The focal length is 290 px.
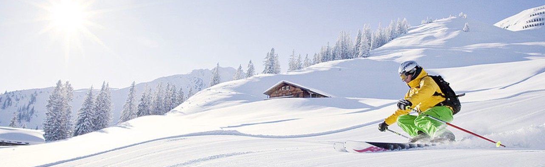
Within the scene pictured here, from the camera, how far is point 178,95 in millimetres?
65495

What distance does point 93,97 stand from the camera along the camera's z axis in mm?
47391

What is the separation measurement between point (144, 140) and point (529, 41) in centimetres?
9919

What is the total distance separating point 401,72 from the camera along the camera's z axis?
531 cm

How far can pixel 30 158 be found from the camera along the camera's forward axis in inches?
454

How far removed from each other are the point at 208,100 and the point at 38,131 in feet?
114

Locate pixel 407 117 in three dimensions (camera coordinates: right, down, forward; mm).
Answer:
(2659, 668, 5531)

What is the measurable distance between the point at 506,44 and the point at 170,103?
273ft

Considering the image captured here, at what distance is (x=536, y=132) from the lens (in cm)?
483

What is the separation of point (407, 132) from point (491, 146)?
4.62 feet

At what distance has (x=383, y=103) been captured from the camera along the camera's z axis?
26547 mm

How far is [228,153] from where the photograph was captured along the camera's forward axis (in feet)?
18.7

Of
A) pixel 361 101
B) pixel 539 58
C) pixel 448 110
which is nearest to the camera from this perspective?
pixel 448 110

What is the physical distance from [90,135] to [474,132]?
845 inches

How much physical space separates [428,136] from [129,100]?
64055 millimetres

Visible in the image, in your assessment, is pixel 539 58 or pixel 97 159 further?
pixel 539 58

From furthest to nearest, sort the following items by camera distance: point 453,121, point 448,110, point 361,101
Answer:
point 361,101 → point 453,121 → point 448,110

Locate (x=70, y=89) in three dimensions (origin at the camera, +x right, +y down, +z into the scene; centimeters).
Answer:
(-3948, 124, 6033)

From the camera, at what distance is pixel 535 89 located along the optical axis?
1167 centimetres

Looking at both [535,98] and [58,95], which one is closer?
[535,98]

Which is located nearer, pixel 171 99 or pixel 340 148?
pixel 340 148

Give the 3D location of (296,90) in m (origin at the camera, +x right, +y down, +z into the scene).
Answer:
(3.56, 1.05, 42.11)

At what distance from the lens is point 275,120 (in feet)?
62.0
